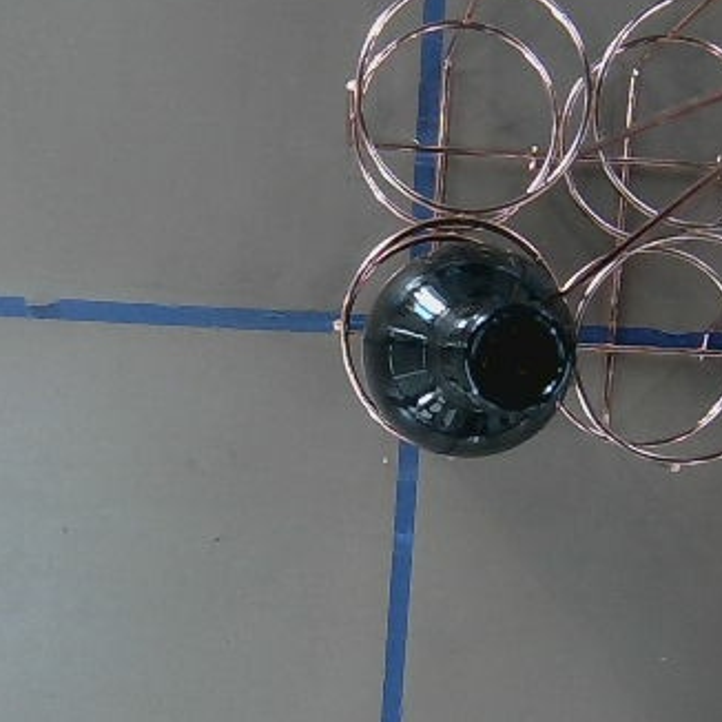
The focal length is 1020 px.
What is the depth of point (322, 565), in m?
0.511
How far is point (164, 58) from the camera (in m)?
0.482
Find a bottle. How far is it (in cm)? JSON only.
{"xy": [468, 339], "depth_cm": 24.4}
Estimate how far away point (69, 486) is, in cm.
50.7
